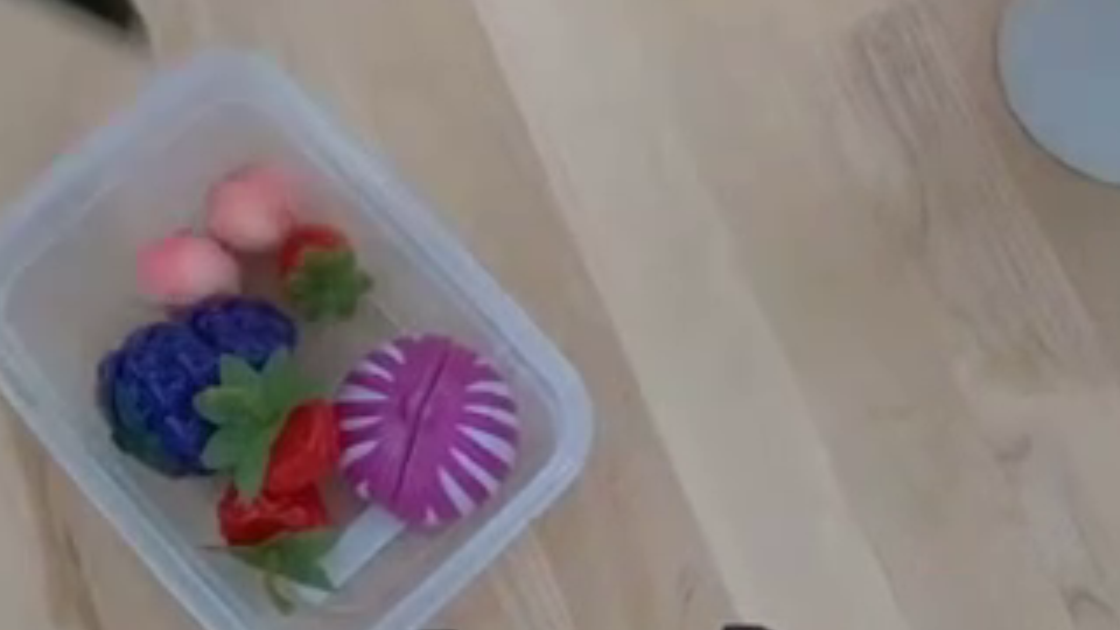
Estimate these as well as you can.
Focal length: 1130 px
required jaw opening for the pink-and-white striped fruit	5.0 cm.
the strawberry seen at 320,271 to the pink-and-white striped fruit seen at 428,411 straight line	7.1 cm.
